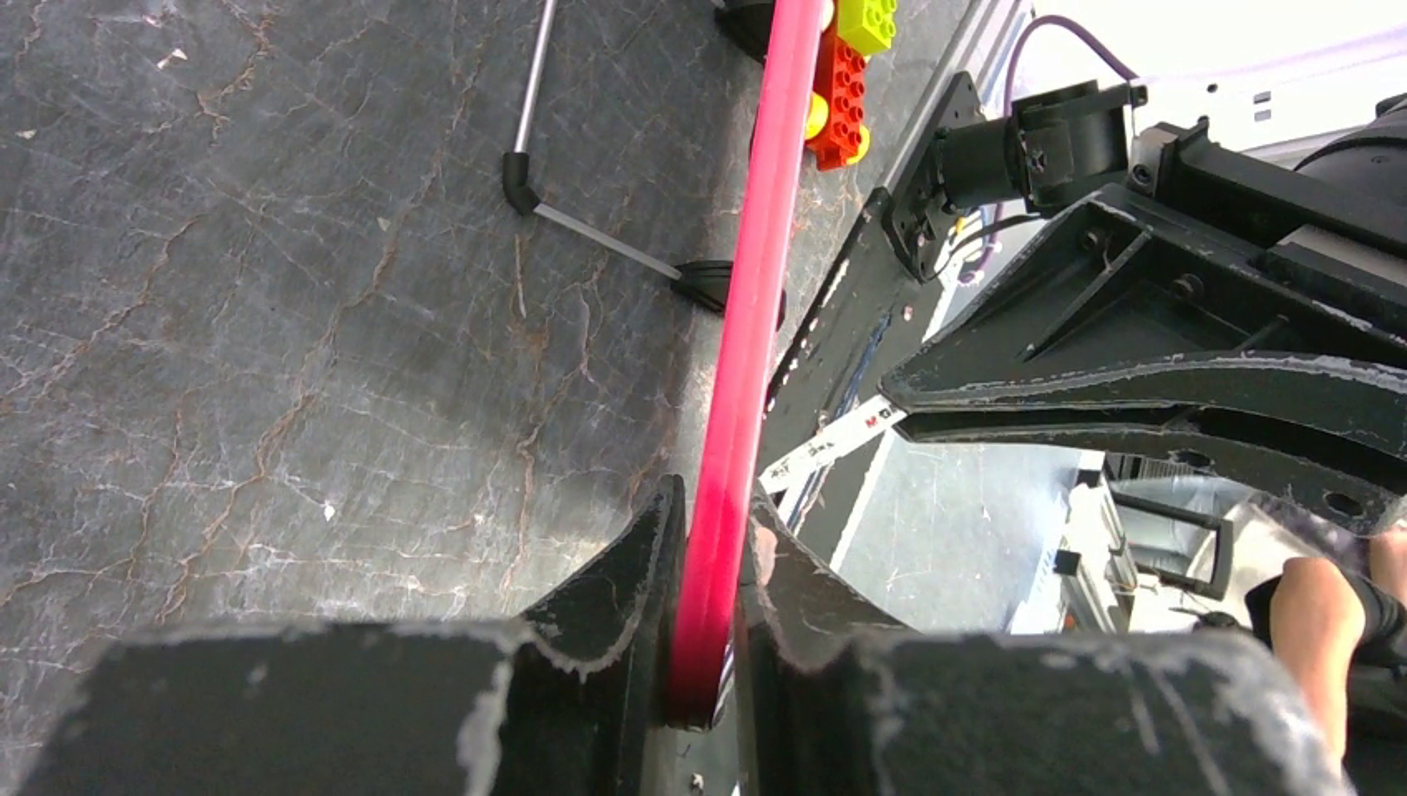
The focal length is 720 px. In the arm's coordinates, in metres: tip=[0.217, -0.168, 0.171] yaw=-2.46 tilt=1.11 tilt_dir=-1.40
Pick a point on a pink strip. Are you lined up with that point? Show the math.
Pink strip: at (730, 476)
Going straight down, the gripper lands at: (396, 454)
Gap right in the image ≈ -0.033 m (measured parallel to the ground, though from here the point appears right of the landing spot)
Gap up in the image ≈ 0.007 m (measured parallel to the ground, though from here the point appears below the landing spot)
Image right, in the arm's axes = (cos(yaw), sin(yaw)) = (cos(-2.46), sin(-2.46)) = (-0.777, -0.630)
Image up, in the arm's axes = (-sin(yaw), cos(yaw)) = (0.630, -0.777)
Move = gap right × image right + gap up × image up = -0.033 × (-0.777, -0.630) + 0.007 × (0.630, -0.777) = (0.030, 0.015) m
Goal = tip + move = (0.217, -0.168) + (0.030, 0.015) = (0.247, -0.153) m
Length of the move = √(0.030² + 0.015²) = 0.034 m
Lined up (within 0.02 m)? 0.034 ≥ 0.02, so no
